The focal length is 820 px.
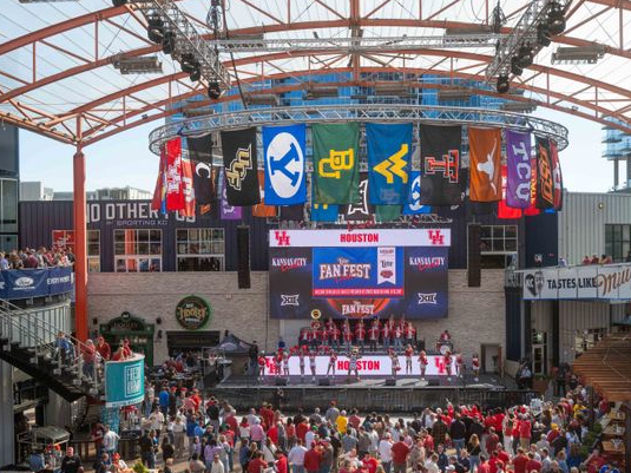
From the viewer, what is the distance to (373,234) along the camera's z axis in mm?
33804

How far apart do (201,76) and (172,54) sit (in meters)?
3.01

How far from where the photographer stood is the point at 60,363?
66.5 feet

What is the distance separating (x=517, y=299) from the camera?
3459cm

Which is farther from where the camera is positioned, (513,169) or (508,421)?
(513,169)

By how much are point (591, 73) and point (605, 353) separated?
34.2 feet

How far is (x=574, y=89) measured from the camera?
30547 millimetres

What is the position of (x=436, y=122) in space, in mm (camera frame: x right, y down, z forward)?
(3811, -3580, 25772)

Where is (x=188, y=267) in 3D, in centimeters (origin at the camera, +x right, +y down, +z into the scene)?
(-567, 138, 3687)

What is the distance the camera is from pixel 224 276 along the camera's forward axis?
36263 millimetres

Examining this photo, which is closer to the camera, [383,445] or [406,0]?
[383,445]

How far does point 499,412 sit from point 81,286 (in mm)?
19861

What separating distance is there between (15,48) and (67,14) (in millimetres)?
2648

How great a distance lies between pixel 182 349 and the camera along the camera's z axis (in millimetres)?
36686

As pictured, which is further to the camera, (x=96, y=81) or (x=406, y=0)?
(x=96, y=81)

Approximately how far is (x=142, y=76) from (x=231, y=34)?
7264mm

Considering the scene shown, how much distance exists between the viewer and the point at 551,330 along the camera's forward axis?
35350 millimetres

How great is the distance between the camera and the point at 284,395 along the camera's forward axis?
92.2ft

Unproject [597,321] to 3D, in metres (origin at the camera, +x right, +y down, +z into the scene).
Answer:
(12.27, 3.69, 35.23)

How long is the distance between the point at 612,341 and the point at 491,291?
9843mm

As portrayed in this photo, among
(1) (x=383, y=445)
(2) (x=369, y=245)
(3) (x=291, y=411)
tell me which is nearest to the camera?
(1) (x=383, y=445)

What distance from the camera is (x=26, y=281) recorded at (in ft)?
72.8

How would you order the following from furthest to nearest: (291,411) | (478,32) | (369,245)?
(369,245) → (291,411) → (478,32)
